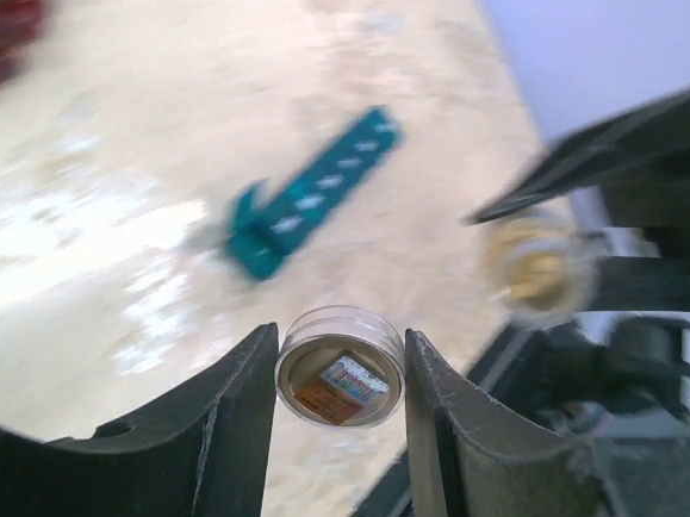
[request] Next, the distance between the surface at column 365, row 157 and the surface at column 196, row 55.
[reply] 15 centimetres
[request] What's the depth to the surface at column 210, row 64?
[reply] 35 centimetres
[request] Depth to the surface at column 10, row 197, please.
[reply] 26 centimetres
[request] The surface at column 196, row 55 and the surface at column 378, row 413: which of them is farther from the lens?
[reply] the surface at column 196, row 55
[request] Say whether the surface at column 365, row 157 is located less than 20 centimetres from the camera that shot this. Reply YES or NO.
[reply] NO
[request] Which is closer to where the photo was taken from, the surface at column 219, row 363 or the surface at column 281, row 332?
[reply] the surface at column 219, row 363
